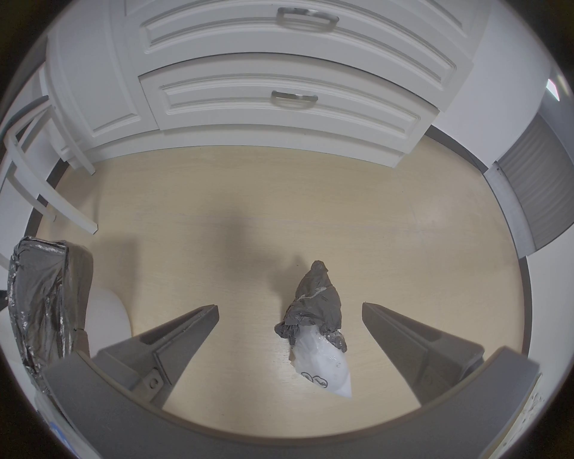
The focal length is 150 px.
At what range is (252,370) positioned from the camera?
0.688 feet

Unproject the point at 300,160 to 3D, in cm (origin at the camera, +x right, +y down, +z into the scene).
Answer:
(3.9, -20.3, 43.4)

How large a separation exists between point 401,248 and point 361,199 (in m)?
0.168

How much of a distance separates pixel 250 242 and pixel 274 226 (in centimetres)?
6.2

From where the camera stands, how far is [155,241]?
0.288 metres

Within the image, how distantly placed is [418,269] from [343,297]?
240 mm

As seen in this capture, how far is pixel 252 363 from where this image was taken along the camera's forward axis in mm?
216

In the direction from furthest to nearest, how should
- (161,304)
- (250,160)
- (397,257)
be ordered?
1. (250,160)
2. (397,257)
3. (161,304)

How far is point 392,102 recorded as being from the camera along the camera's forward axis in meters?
0.270

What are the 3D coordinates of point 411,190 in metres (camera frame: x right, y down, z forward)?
(0.443, -0.139, 0.450)

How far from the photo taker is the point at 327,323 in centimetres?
16.8

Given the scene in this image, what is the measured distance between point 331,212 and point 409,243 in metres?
0.241

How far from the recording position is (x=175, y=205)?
33.1 centimetres

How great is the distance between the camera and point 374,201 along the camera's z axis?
0.400 m

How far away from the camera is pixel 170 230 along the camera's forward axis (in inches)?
11.96

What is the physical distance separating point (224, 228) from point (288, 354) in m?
0.279

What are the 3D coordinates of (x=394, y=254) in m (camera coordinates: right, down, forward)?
(0.269, 0.061, 0.336)

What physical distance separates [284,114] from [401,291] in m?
0.517

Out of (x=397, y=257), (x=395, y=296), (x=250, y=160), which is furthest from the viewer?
(x=250, y=160)

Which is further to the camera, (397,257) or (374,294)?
(397,257)

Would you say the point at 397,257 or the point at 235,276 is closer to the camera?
the point at 235,276

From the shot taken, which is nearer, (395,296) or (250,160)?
(395,296)

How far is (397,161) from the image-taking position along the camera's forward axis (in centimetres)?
45.1
